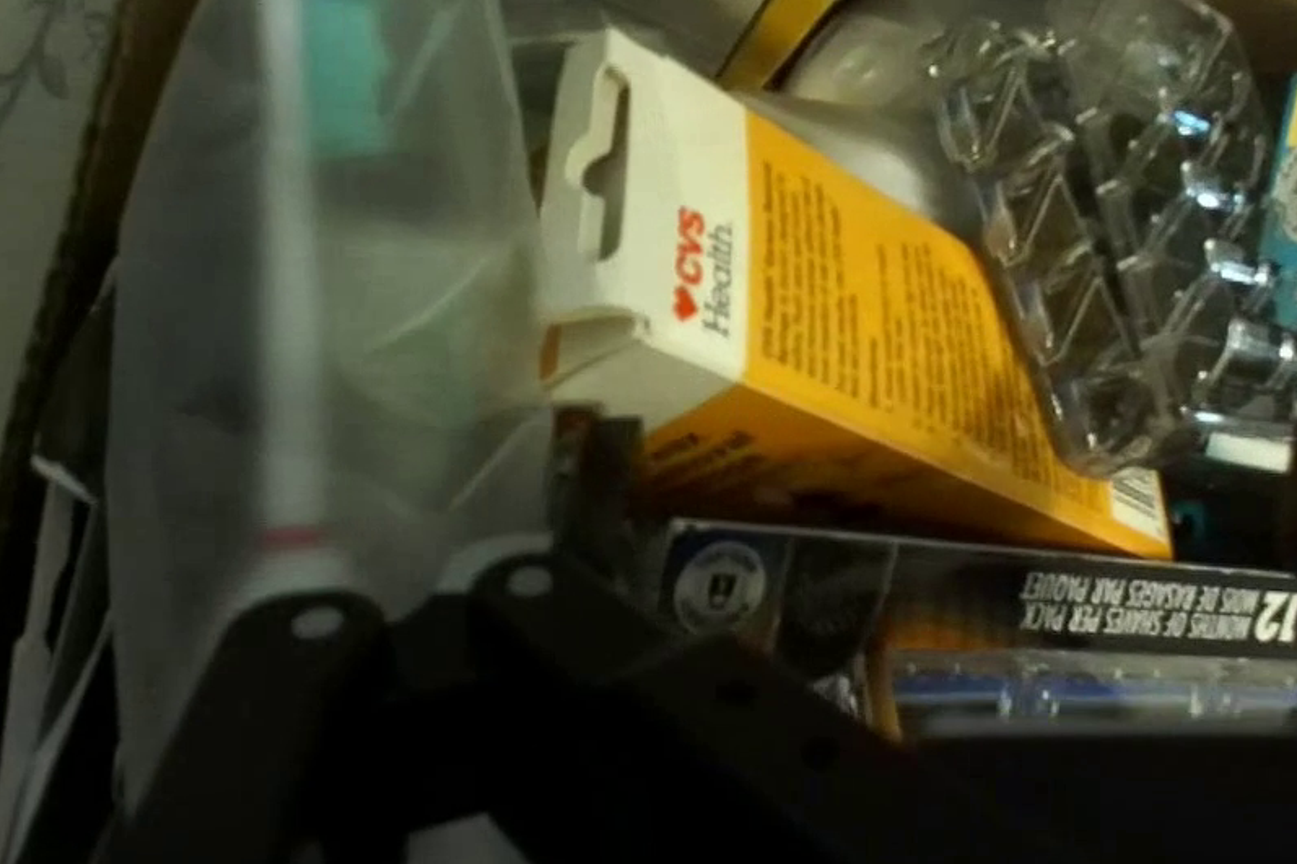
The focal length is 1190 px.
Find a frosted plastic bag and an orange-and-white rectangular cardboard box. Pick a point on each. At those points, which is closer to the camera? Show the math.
Frosted plastic bag: pixel (326, 448), depth: about 12.2 cm
Orange-and-white rectangular cardboard box: pixel (768, 309), depth: about 16.6 cm
Depths: 12.2 < 16.6
Closer to the camera: frosted plastic bag
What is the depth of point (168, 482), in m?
0.123
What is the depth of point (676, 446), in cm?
16.9
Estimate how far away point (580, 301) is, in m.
0.148
